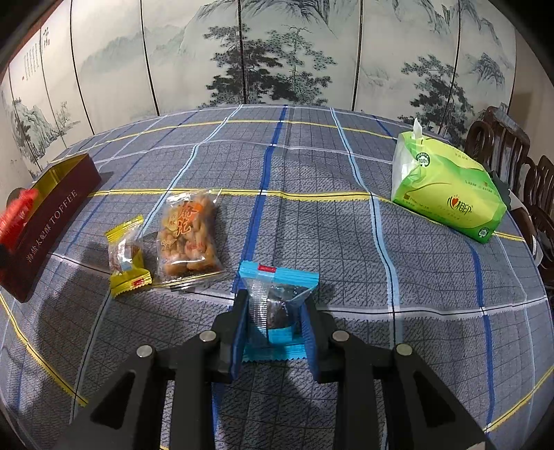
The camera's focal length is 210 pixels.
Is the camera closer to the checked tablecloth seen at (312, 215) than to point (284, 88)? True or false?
True.
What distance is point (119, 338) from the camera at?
10.5 cm.
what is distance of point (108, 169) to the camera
26.3 cm.
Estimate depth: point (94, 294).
12.5 cm.
